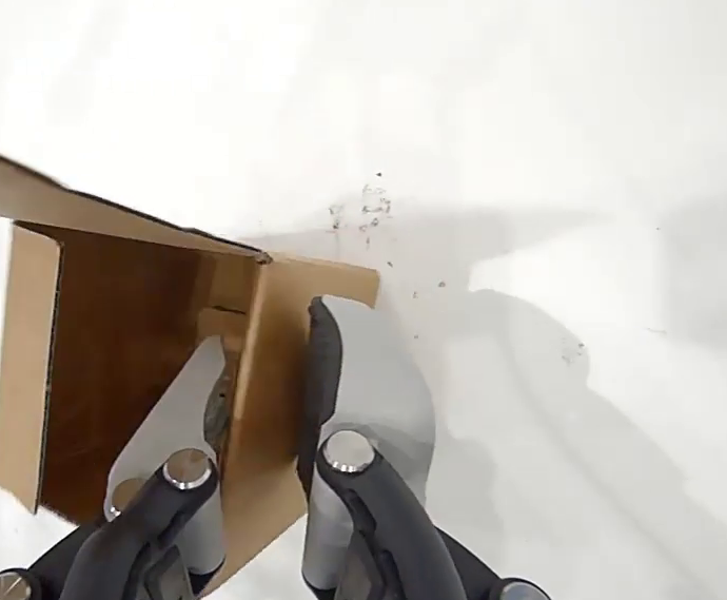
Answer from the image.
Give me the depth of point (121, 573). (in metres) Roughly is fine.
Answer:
0.06 metres
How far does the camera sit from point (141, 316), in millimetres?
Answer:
145 millimetres
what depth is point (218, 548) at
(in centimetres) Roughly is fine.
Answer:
9 centimetres
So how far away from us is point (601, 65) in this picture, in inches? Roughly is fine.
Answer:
6 inches
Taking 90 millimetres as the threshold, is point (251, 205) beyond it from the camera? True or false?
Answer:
true
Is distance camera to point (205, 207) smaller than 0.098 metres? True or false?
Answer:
false
